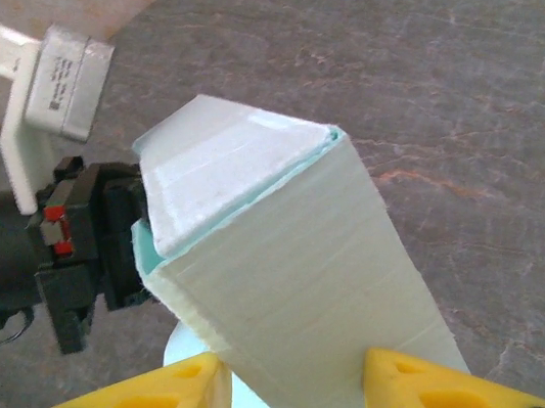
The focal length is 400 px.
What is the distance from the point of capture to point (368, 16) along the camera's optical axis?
1.432 ft

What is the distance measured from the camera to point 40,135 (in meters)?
0.176

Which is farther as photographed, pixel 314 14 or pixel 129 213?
pixel 314 14

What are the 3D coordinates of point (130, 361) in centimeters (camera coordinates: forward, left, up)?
(33.7, 11.9, -13.2)

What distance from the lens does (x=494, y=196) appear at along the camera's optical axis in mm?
302

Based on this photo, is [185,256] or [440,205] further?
[440,205]

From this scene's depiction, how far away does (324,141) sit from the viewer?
2.97 inches

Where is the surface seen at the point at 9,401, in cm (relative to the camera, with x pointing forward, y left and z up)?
(35.7, 23.1, -17.4)

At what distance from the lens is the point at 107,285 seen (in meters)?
0.192

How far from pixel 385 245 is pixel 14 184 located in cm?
15.3

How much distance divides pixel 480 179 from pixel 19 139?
305 mm

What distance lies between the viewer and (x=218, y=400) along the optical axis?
0.082 metres

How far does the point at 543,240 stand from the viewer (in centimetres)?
27.6

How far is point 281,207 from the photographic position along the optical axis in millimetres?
74

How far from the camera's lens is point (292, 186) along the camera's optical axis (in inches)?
2.91

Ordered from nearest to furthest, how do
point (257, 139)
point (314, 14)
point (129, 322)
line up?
point (257, 139)
point (129, 322)
point (314, 14)

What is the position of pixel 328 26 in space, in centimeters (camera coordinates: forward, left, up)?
(44.9, -6.3, 19.9)

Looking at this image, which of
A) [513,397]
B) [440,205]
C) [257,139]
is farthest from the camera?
[440,205]

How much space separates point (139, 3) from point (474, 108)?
0.502 metres

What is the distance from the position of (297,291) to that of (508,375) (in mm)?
242

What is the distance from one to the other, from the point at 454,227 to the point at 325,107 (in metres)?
0.172

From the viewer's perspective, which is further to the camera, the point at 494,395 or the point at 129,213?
the point at 129,213

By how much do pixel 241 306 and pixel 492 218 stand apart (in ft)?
0.917
